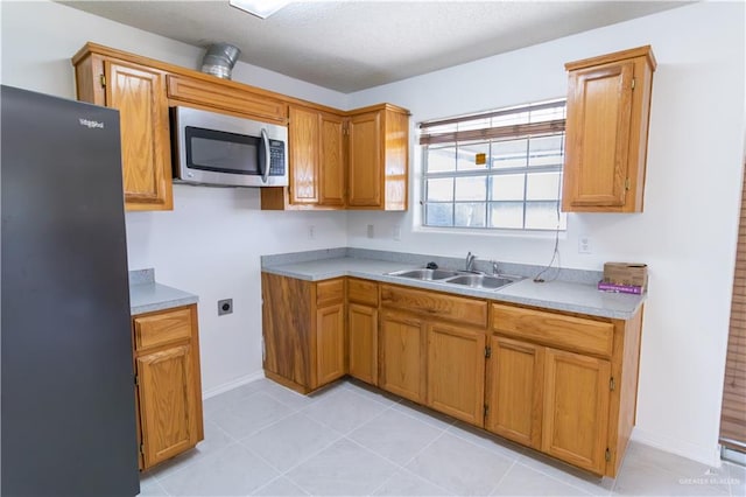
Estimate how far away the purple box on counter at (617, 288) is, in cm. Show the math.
Edge pixels: (597, 285), (643, 291)
Physical size ≈ 26.0 cm
Apparent size = √((643 - 597)² + (291 - 285)²) = 46 px
Focal length ≈ 390 px
Distance from the camera = focal length · physical size / apparent size = 390 · 26.0 / 46 = 220.4 cm
